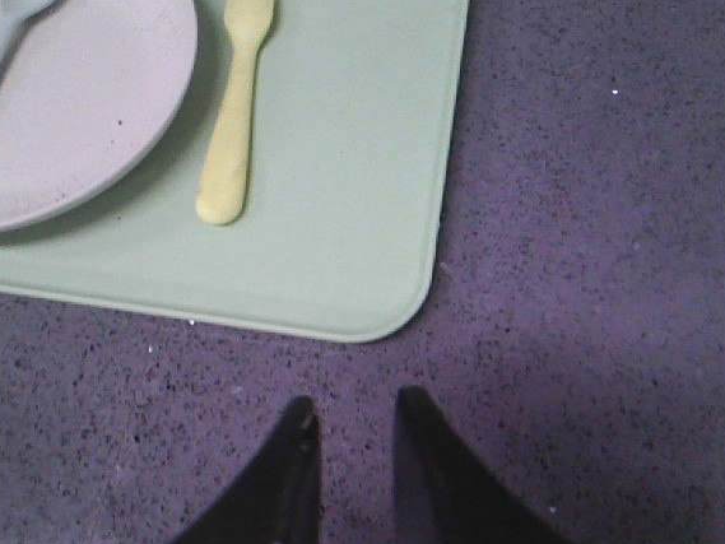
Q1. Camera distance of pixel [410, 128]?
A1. 0.315 metres

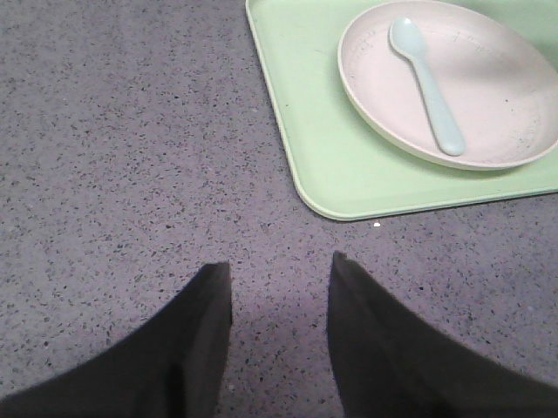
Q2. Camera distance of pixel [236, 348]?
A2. 0.249 metres

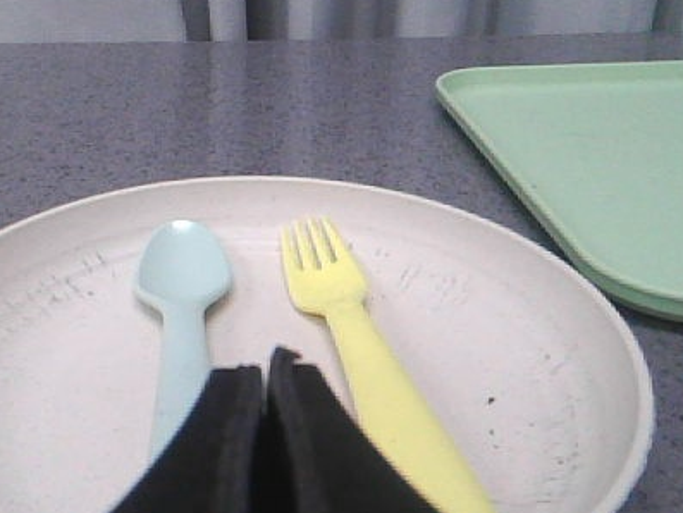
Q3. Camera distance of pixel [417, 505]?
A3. 0.083 metres

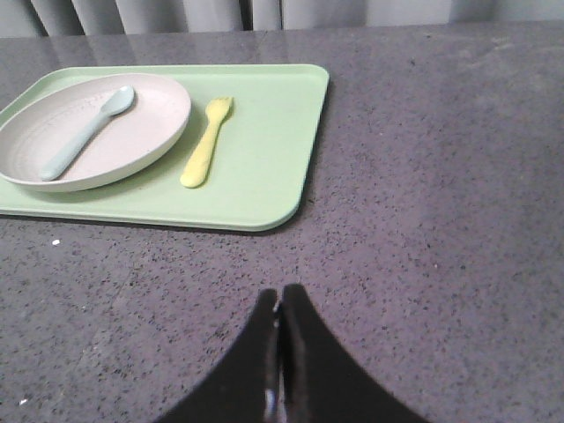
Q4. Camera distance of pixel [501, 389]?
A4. 0.236 metres

